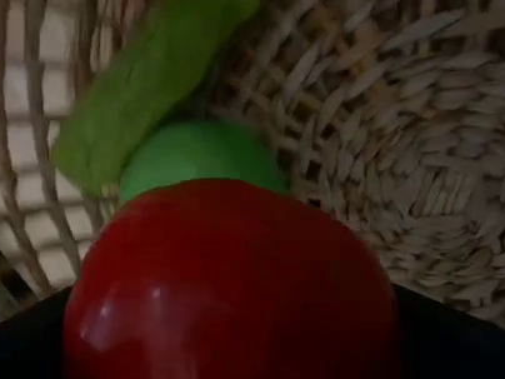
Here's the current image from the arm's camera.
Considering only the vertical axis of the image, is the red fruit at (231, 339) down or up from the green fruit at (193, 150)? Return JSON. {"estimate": "down"}
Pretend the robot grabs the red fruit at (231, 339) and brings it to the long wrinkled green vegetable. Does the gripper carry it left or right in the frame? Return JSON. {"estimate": "left"}
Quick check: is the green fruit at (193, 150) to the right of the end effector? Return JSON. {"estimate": false}
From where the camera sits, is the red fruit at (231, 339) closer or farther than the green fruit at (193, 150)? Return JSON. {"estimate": "closer"}
